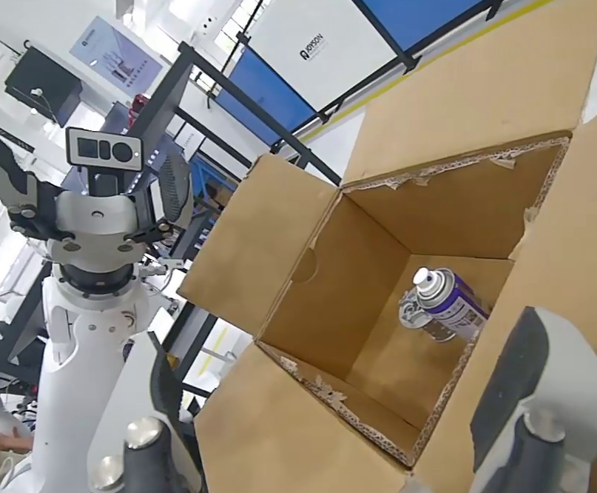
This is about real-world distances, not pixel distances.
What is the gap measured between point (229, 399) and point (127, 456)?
13.60 inches

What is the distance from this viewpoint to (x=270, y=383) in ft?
1.149

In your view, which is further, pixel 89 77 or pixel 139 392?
pixel 89 77

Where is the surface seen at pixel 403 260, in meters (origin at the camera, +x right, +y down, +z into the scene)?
(0.156, 0.025, 0.525)

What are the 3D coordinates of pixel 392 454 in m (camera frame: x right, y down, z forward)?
(0.056, 0.130, 0.202)

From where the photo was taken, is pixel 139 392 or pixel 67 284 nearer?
pixel 139 392

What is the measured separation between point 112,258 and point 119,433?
0.288 meters

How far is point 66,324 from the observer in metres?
0.395

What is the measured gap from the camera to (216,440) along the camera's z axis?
13.82 inches

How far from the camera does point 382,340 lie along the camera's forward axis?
0.480 metres

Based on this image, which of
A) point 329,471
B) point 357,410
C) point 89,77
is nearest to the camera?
point 329,471

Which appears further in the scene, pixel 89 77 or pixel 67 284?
pixel 89 77

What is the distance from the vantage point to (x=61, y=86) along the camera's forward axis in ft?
12.128

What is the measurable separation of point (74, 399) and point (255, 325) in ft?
0.673

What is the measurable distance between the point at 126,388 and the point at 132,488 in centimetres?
3.1

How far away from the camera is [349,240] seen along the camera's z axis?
1.621 ft

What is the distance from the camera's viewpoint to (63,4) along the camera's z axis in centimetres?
352.5

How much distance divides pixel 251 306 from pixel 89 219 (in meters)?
0.206

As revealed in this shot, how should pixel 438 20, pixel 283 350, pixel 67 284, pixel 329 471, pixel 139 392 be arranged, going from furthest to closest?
pixel 438 20, pixel 283 350, pixel 67 284, pixel 329 471, pixel 139 392

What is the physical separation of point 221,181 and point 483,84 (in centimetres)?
360.8

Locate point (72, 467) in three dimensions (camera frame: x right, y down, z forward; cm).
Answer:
(-25.2, 24.6, 39.9)

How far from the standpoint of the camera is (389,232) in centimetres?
51.7

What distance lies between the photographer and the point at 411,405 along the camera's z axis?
38.0 cm
